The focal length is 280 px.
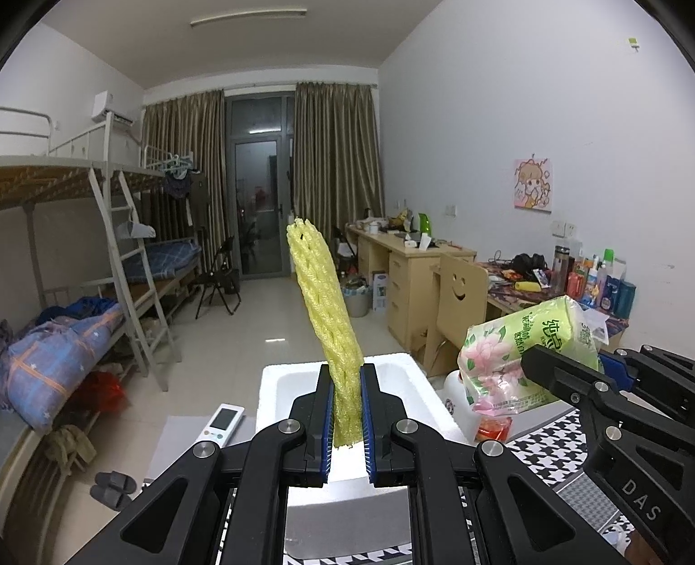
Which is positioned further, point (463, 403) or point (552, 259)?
point (552, 259)

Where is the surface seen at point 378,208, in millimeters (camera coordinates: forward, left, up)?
(3721, -427, 1013)

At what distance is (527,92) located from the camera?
1.108 meters

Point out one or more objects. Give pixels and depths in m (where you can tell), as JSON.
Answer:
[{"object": "white foam box", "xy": [415, 393], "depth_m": 0.264}, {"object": "yellow foam net sleeve", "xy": [326, 320]}, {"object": "white remote", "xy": [220, 424], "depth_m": 0.374}]

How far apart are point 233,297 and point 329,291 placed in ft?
10.671

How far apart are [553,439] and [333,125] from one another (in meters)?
3.888

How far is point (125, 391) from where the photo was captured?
1361 mm

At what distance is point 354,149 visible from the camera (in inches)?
137.34

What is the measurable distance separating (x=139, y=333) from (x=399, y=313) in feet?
5.911

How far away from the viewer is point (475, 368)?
13.1 cm

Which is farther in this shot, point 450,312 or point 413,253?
point 413,253

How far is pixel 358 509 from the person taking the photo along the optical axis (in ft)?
0.499

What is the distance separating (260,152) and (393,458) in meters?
4.006

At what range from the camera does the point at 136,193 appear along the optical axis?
2.812 m

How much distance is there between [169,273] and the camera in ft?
7.915

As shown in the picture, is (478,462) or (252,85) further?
(252,85)

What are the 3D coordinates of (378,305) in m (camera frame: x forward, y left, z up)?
(2.664, -0.300, -0.221)

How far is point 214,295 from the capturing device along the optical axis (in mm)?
3122
